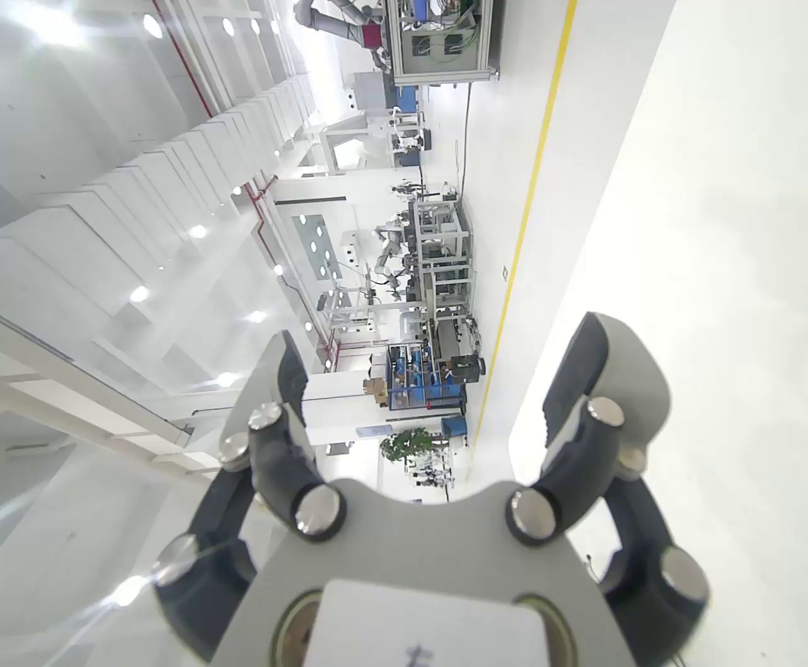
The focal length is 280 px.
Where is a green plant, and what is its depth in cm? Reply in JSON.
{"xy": [410, 445], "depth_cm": 557.7}
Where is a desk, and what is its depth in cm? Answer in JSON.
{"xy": [726, 221], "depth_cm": 18.9}
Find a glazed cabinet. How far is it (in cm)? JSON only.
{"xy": [441, 38], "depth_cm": 240.9}
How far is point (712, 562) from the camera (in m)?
0.225
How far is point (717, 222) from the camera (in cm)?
19.5
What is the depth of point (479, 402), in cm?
423.6
